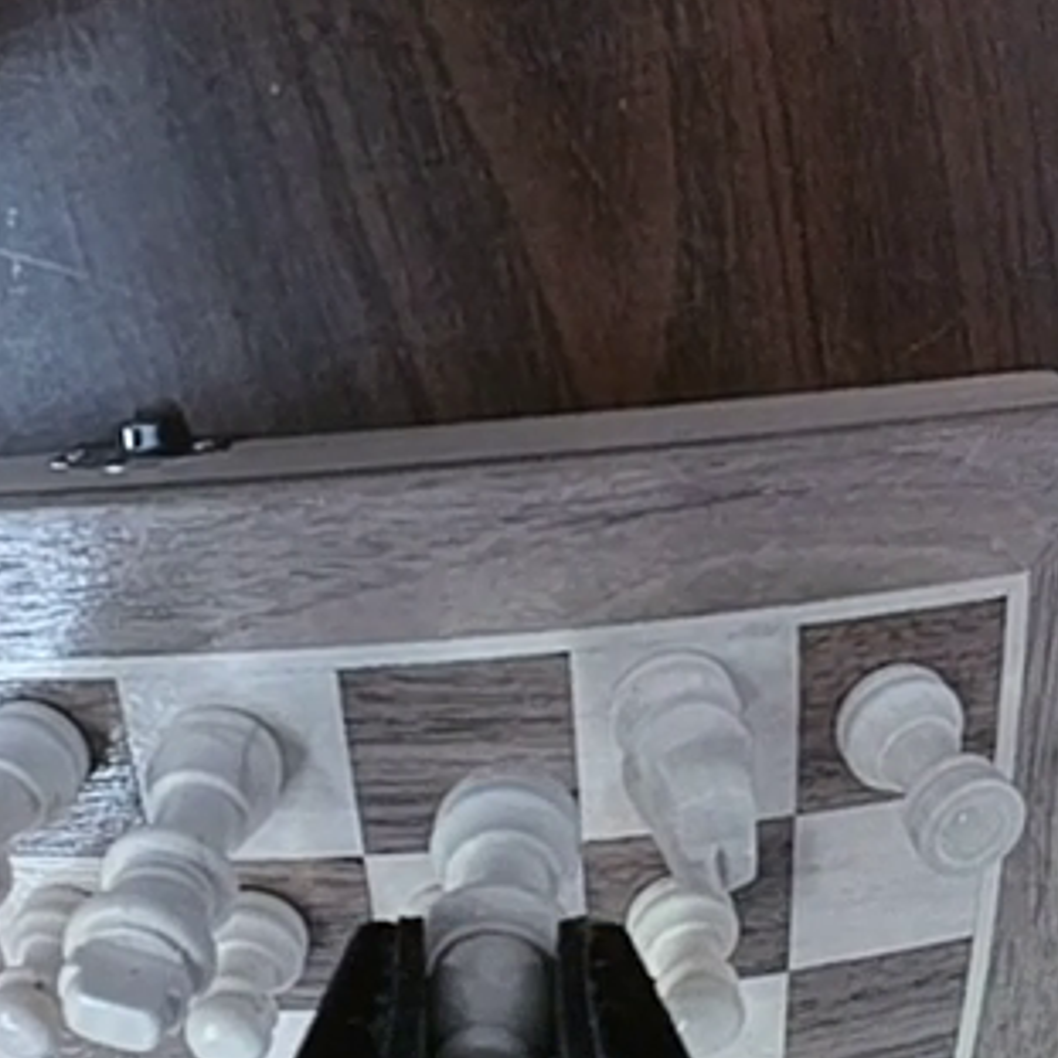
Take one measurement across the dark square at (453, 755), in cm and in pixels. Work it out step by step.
Real size: about 3.0 cm
Endpoints: (350, 763), (574, 746)
Apparent size = sqrt((574 - 350)^2 + (763 - 746)^2) = 225 px
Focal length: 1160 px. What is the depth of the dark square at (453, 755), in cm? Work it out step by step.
Distance from the camera = focal length * real size / apparent size = 1160 * 3.0 / 225 = 15.5 cm
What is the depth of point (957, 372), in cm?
16.5
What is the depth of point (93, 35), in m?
0.157
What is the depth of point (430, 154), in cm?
16.0
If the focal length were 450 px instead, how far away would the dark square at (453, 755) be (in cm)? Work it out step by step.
Distance from the camera = focal length * real size / apparent size = 450 * 3.0 / 225 = 6.0 cm
